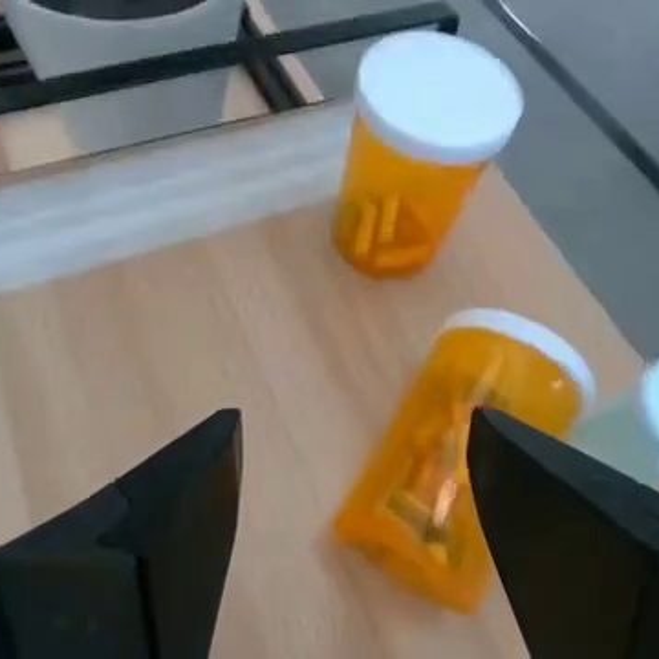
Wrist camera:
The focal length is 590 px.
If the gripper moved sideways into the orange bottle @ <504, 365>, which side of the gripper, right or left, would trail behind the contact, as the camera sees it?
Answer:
left
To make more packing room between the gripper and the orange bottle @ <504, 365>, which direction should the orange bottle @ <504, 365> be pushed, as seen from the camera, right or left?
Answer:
right
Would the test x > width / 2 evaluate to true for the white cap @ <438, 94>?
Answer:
yes
